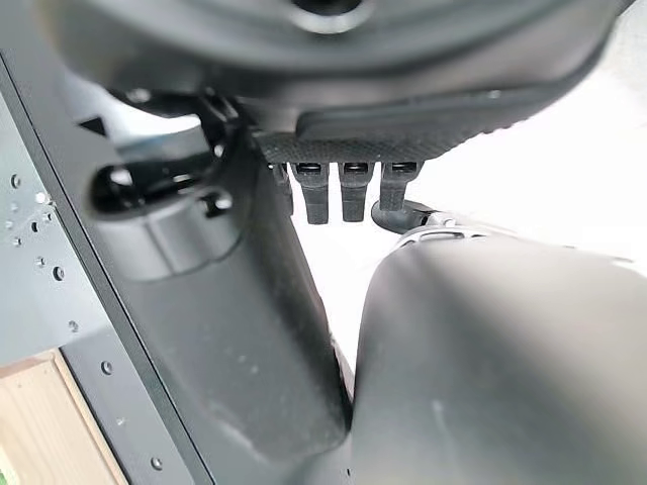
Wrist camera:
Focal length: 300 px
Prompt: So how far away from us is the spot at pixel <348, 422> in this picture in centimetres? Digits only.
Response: 9.6

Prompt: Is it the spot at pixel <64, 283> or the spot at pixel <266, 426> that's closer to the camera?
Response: spot at pixel <266, 426>

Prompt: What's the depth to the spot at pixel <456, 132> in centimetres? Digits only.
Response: 7.1

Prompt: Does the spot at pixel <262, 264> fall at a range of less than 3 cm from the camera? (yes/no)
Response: no

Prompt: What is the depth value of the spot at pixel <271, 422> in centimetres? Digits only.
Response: 8.0

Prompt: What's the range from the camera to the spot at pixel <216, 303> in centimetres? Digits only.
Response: 6.1

